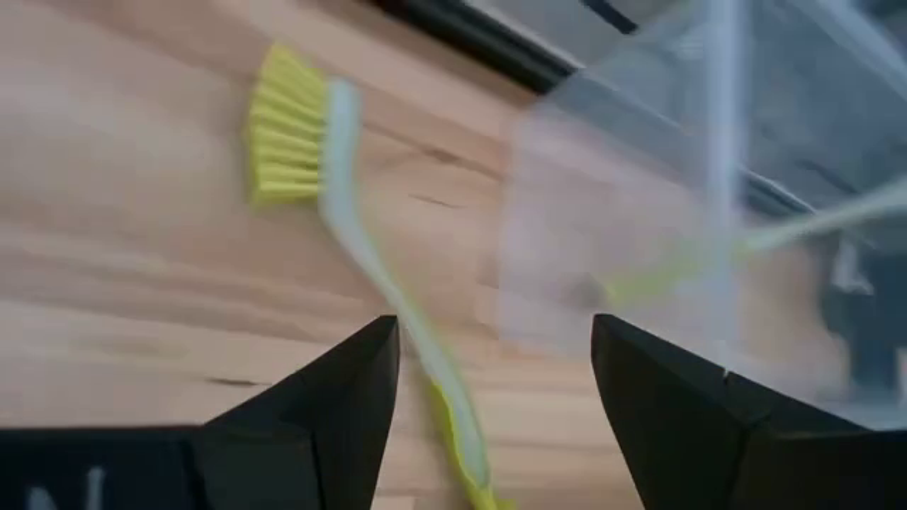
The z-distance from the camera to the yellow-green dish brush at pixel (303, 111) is 7.6 inches.
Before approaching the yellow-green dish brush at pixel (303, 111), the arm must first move 3.0 inches left and 1.9 inches up.
